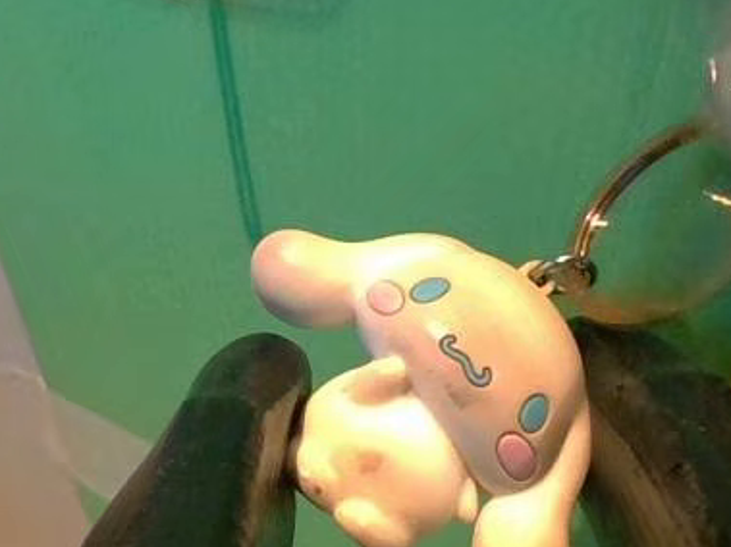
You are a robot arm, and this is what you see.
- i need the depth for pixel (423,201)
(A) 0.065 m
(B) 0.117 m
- B
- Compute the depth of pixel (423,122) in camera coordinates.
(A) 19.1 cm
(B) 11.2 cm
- B
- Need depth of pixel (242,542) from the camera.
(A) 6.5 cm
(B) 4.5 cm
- A
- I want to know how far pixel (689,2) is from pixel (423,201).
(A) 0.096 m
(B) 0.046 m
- B
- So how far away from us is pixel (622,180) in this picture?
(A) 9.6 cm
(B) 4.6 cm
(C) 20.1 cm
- A
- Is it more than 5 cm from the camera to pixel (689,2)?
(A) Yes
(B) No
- A
